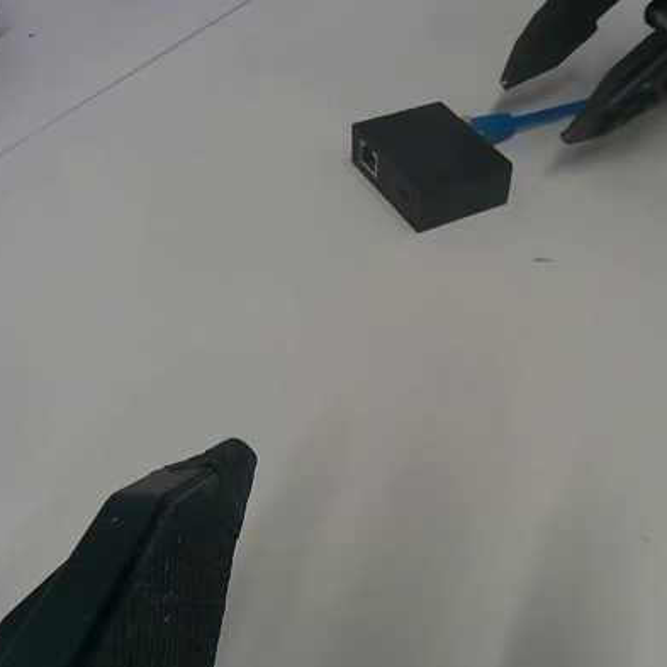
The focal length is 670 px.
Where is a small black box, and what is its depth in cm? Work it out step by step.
Pixel: (425, 156)
Opposite edges: (373, 182), (491, 145)
Size in the image = √((491 − 373)² + (182 − 145)²) = 124 px
Real size ≈ 4.9 cm
Depth = focal length × real size ÷ size in the image = 670 × 4.9 ÷ 124 = 26.5 cm
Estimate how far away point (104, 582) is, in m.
0.064
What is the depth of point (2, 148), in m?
0.273
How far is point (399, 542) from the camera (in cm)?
17.4
